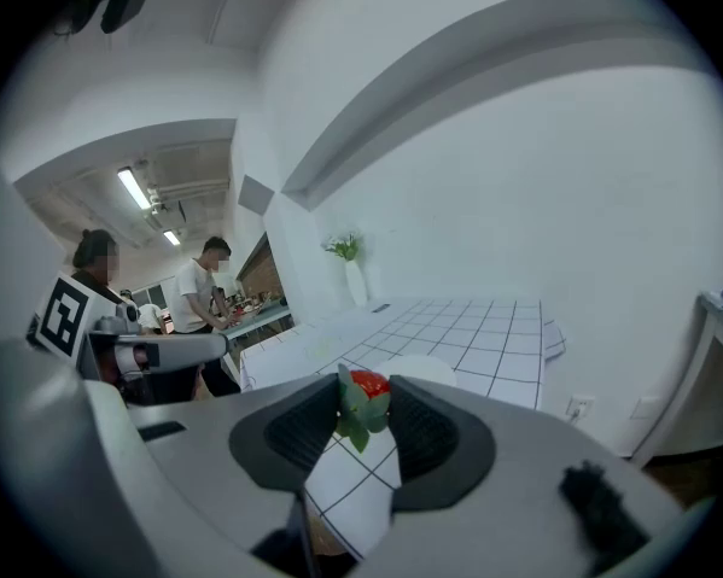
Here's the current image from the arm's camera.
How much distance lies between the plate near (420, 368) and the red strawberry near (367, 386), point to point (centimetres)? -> Roughly 23.3 centimetres.
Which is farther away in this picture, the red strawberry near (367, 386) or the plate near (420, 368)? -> The plate.
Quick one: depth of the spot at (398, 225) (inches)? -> Roughly 25.3 inches.
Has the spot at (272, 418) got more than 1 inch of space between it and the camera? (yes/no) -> Yes.
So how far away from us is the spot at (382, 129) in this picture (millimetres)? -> Roughly 540 millimetres.
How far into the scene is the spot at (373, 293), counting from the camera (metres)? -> Roughly 0.860 metres.
